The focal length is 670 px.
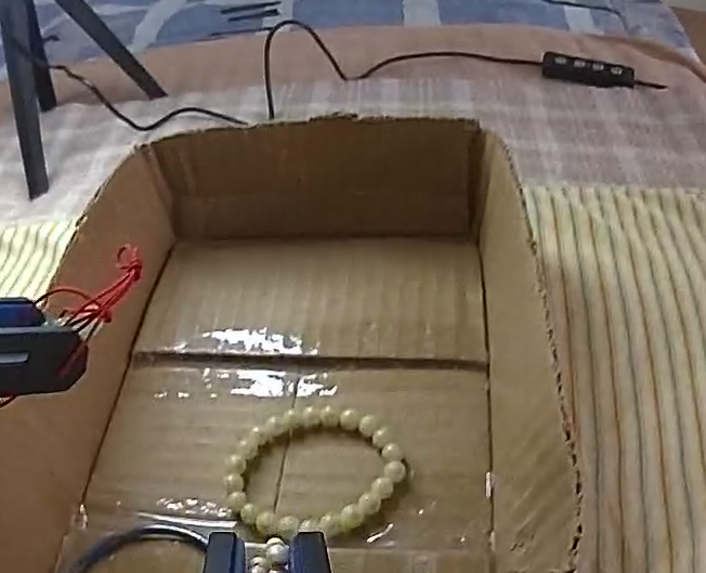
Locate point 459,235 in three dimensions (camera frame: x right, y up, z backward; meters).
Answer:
(0.051, 0.025, -0.317)

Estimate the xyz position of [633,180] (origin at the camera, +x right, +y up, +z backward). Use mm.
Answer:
(162, 64, -358)

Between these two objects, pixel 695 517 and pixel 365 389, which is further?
pixel 365 389

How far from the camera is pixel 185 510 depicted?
0.225m

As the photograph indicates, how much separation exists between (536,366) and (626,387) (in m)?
0.075

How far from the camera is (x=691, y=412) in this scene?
24.1 cm

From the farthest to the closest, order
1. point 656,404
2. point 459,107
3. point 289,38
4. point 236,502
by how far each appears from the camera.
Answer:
point 289,38 > point 459,107 > point 656,404 > point 236,502

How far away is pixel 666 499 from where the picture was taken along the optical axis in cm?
21.6

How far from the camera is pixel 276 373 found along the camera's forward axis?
268mm

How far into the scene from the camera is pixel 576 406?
25.1 cm

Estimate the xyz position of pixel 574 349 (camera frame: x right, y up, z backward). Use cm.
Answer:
(9.4, -2.4, -26.9)

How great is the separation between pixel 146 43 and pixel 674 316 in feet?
1.817

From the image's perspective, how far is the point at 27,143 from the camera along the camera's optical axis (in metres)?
0.410

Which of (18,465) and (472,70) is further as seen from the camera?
(472,70)

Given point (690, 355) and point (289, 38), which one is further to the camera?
point (289, 38)

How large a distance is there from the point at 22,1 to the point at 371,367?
34.1 centimetres

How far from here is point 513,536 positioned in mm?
194

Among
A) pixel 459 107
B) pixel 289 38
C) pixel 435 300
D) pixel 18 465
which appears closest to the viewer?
pixel 18 465

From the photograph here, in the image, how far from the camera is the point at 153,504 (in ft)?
0.749

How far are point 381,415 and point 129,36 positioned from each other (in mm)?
564

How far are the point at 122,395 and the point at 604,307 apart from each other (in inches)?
8.43

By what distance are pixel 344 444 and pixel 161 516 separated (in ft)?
0.239

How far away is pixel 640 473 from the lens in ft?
0.739
